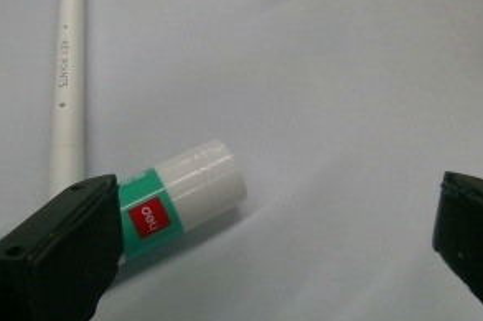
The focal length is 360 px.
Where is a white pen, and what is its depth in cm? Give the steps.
Location: (68, 69)
Endpoints: (55, 84), (84, 84)
Apparent span = 84 - 55 = 29 px
Real span: about 1.2 cm
Depth = focal length * real span / apparent span = 360 * 1.2 / 29 = 14.9 cm
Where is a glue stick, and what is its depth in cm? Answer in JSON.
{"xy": [180, 198], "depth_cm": 11.6}
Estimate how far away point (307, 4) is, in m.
0.205
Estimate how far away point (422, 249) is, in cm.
13.6
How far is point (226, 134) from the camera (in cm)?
15.8
